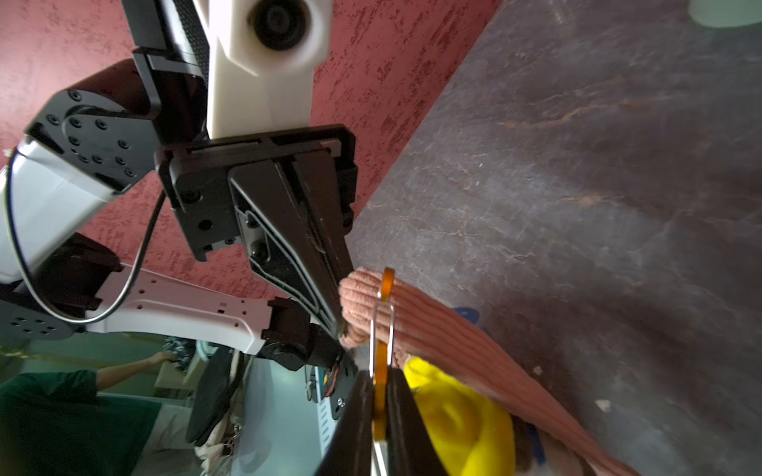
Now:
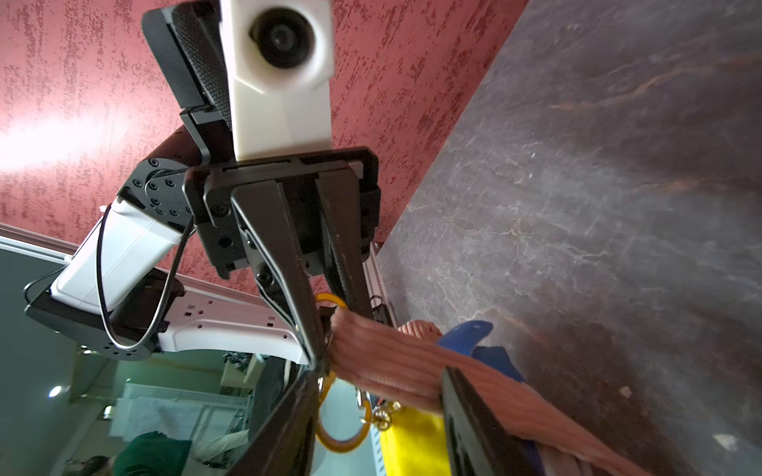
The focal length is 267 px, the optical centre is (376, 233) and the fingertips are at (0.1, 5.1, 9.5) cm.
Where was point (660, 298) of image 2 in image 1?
[567, 293]
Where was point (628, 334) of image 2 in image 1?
[543, 323]
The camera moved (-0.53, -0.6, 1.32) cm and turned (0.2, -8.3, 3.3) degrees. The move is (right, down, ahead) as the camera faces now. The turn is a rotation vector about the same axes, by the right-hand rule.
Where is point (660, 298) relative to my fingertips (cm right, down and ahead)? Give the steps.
In image 1: (567, 293)
Lens distortion: small
Without the rotation = (567, 293) rotated by (-0.2, 8.3, -3.3) degrees = (637, 288)
Disparity in x = 637 - 660 = -23 px
Pixels from centre = 637 - 376 = 261 px
Depth = (focal length * move right - pixels from centre * move ahead) / disparity = (267 * (-0.53) - 261 * 1.32) / (-23) = (-141.51 - 344.52) / (-23) = -486.03 / (-23) = 21.1 cm
Right of the camera: about 22.5 cm
Down from the camera: about 4.9 cm
Offset = (right, down, depth) - fingertips = (22.5, 4.9, 21.1) - (0.1, 5.1, 9.5) = (22.4, -0.2, 11.6) cm
Between the fingers? no
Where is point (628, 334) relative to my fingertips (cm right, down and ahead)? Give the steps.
In image 1: (543, 323)
Lens distortion: small, but non-square pixels can throw off triangulation
Estimated depth: about 21.4 cm
Right of the camera: about 20.3 cm
Down from the camera: about 7.6 cm
Offset = (right, down, depth) - fingertips = (20.3, 7.6, 21.4) - (0.1, 5.1, 9.5) = (20.2, 2.5, 11.9) cm
Between the fingers? no
